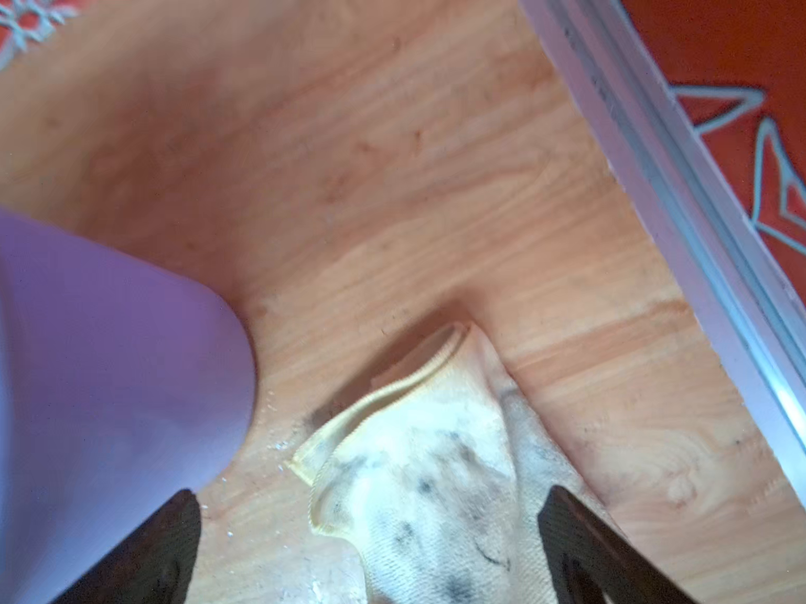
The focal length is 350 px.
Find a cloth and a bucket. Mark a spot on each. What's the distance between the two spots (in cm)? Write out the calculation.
Cloth: at (430, 470), depth ≈ 21.8 cm
Bucket: at (66, 365), depth ≈ 11.9 cm
Gap in the image plane ≈ 15.8 cm
Depth gap = 21.8 − 11.9 = 9.9 cm
Distance = √(gap in the image plane² + depth gap²) = √(15.8² + 9.9²) = 18.6 cm
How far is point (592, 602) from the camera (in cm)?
8.0
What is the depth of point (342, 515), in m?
0.225
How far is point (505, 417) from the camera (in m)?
0.218
